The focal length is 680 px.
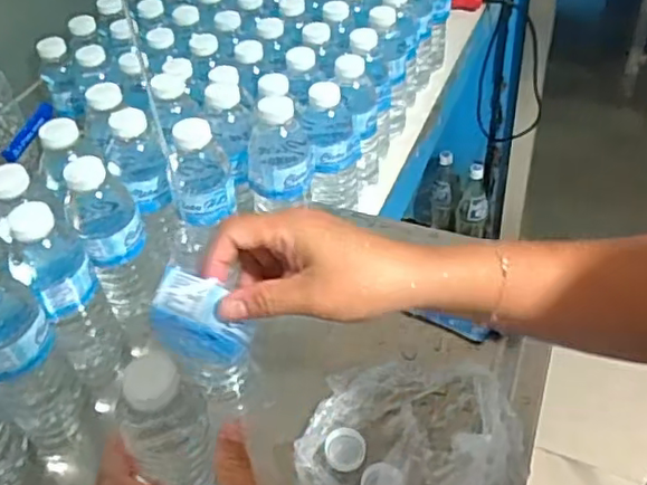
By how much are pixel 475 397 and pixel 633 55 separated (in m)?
2.063

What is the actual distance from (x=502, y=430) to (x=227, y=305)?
0.261 meters

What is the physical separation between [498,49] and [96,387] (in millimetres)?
1160

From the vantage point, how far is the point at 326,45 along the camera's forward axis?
0.757 m

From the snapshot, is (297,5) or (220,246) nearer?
(220,246)

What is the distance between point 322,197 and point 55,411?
338mm

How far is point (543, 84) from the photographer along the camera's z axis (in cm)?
230.6

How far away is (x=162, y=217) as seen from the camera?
63.1 centimetres

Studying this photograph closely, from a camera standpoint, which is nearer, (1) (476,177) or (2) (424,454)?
(2) (424,454)

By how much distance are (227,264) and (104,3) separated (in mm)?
580

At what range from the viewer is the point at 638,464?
1.393 meters

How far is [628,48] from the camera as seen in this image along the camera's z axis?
7.335ft

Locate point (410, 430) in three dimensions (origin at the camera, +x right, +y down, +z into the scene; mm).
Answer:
(69, 148, 555)

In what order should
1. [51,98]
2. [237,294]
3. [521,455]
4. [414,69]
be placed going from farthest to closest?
1. [414,69]
2. [51,98]
3. [521,455]
4. [237,294]

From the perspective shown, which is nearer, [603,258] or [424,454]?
[603,258]

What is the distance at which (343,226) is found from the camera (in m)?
0.395

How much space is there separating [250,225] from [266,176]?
0.732 feet

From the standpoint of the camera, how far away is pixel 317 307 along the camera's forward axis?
38.3cm

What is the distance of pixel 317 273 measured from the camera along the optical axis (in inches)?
15.03

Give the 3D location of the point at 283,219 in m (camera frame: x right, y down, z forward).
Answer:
(-0.023, -0.014, 0.392)

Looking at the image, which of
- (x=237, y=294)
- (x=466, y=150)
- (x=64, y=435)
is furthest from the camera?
(x=466, y=150)

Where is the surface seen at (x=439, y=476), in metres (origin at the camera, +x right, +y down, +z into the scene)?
(0.087, 0.172, 0.523)

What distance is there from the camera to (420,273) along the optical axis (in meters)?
0.387
